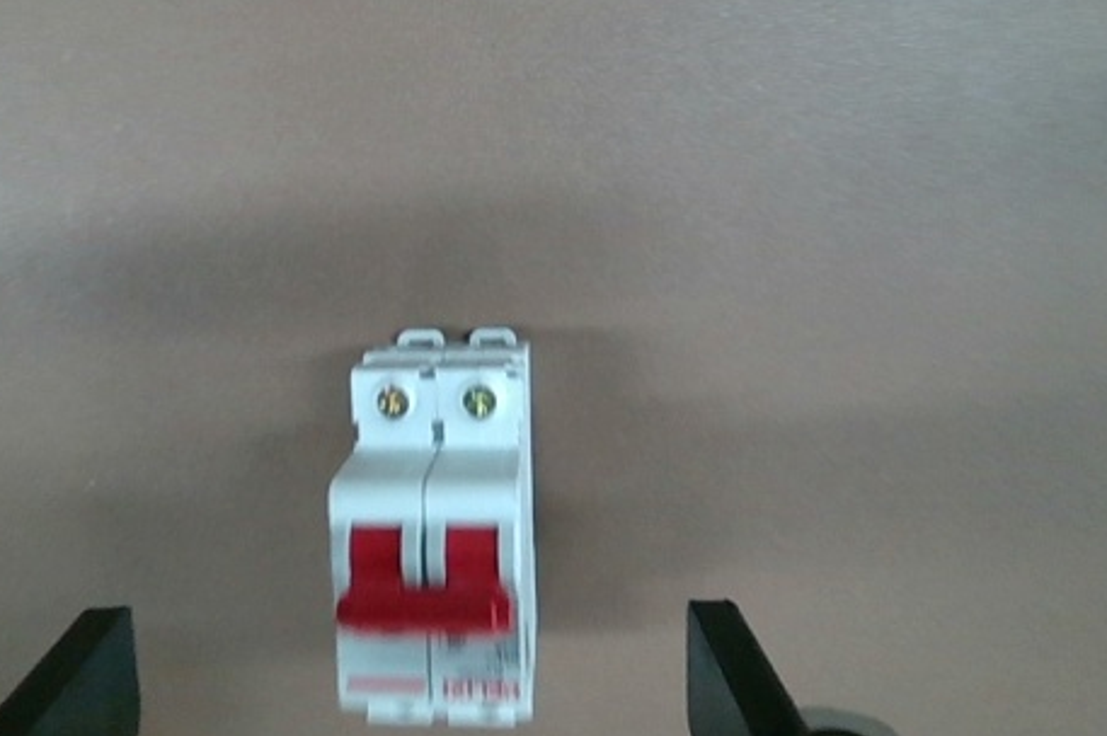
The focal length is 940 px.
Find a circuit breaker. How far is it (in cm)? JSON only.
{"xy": [437, 555], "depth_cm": 17.5}
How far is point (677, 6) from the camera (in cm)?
21.8
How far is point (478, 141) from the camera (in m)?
0.227
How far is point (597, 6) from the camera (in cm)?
22.0
